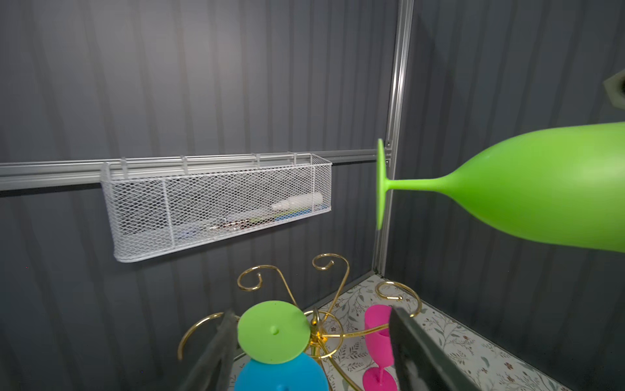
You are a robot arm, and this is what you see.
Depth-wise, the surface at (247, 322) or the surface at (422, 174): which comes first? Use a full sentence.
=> In the depth comparison of the surface at (247, 322) and the surface at (422, 174), the closer one is the surface at (247, 322).
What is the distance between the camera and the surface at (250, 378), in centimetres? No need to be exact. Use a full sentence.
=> The surface at (250, 378) is at a depth of 18cm.
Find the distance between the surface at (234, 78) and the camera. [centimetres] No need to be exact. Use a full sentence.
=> The camera is separated from the surface at (234, 78) by 44cm.
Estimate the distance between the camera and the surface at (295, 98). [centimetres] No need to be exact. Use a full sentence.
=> In camera coordinates, the surface at (295, 98) has a depth of 54cm.
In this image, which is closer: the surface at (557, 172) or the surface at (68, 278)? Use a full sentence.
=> Between the surface at (557, 172) and the surface at (68, 278), the one more in the foreground is the surface at (557, 172).
